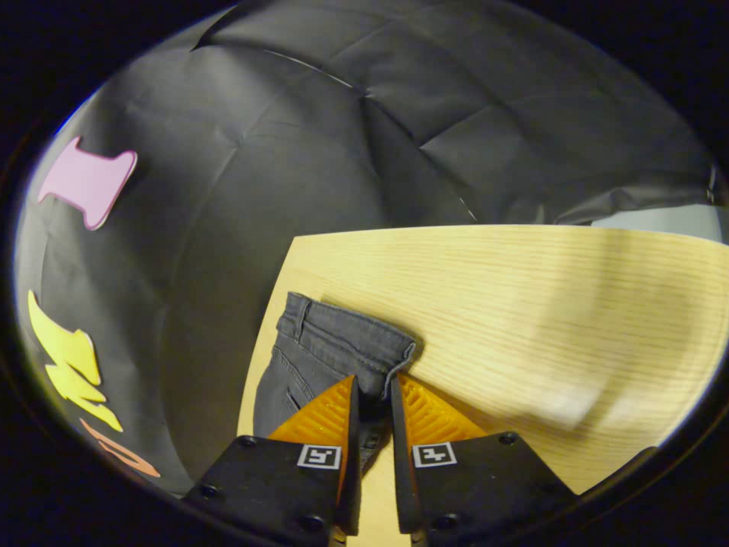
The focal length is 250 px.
Operator: Depth estimate for the surface at (215, 233), please. I need it in centimeters. Format: JSON
Robot: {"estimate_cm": 37.4}
Operator: Does the surface at (231, 327) appear closer to the camera than the surface at (405, 137) in this picture? Format: JSON
Robot: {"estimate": true}
Operator: Roughly how far is the surface at (191, 320) from the surface at (340, 95) in the actual scene? I need it in centimeters. Format: JSON
Robot: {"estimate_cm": 64.5}
Operator: From where the camera is, is the surface at (191, 320) the more distant one compared to the surface at (388, 138)? Format: JSON
Robot: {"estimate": false}
